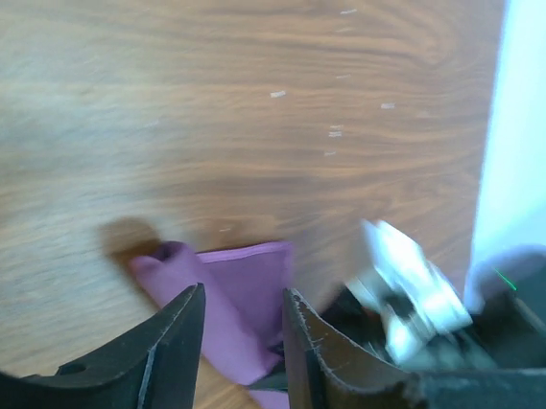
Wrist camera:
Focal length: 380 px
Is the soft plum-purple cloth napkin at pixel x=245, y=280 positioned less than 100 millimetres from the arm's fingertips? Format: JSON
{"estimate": false}
